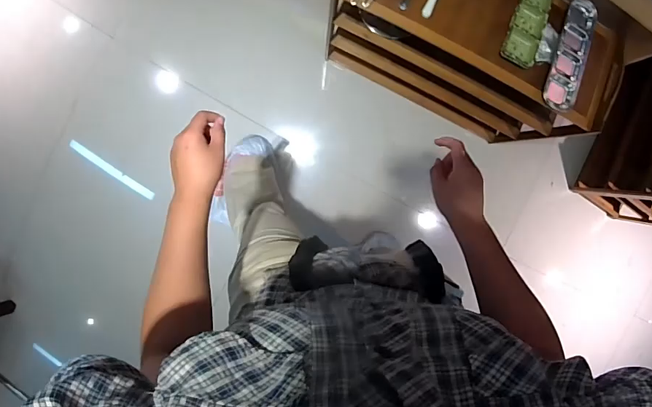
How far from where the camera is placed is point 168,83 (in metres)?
1.645

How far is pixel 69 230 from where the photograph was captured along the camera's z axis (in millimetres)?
2261

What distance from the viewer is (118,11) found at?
1494 mm

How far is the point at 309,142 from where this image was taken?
1.776 m

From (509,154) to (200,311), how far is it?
136.8 centimetres

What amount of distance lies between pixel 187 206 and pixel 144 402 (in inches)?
12.12

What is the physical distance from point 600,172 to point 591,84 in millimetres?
813

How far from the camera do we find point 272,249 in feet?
2.301

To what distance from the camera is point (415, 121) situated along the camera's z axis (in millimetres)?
1734

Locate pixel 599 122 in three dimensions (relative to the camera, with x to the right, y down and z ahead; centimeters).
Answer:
(62.6, -15.6, 87.5)

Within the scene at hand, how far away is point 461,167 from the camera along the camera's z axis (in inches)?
22.80

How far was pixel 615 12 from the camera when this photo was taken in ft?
3.944

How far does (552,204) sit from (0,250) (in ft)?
7.498

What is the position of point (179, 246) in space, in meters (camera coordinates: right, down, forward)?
(-0.168, 0.055, 0.501)

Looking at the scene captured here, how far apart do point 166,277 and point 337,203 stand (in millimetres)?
1176

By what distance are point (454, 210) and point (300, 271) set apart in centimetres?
21.1

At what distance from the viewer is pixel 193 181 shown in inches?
20.54

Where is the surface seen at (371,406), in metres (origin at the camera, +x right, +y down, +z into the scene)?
(0.024, 0.116, 0.232)
